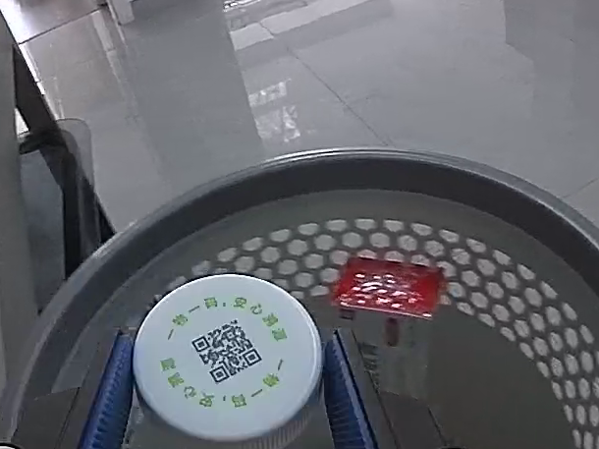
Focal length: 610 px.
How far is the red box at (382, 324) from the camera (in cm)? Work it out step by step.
Actual size ≈ 4.4 cm
Edges: (340, 317), (428, 333)
Apparent size = √((428 − 340)² + (333 − 317)²) = 89 px
Depth = focal length × actual size / apparent size = 610 × 4.4 / 89 = 30.2 cm
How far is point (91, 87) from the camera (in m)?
1.970
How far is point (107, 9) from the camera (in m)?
2.484
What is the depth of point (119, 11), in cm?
230.6
